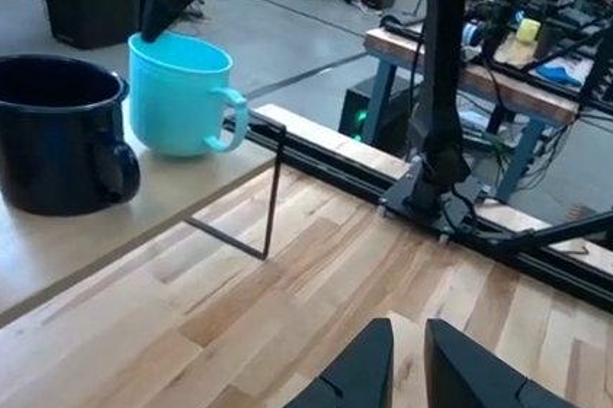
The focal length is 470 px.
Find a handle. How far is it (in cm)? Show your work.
Pixel: (128, 164)
Endpoints: (114, 136), (126, 201)
Apparent span = √((126 − 114)² + (201 − 136)²) = 66 px
Physical span ≈ 4.9 cm
Depth = focal length × physical span / apparent span = 470 × 4.9 / 66 = 34.9 cm
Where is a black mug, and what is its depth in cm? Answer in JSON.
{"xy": [89, 163], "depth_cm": 34.5}
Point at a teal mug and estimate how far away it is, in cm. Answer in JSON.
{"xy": [183, 92], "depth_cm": 40.8}
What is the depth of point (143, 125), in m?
0.430
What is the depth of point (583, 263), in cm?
74.9
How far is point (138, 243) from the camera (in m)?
0.370
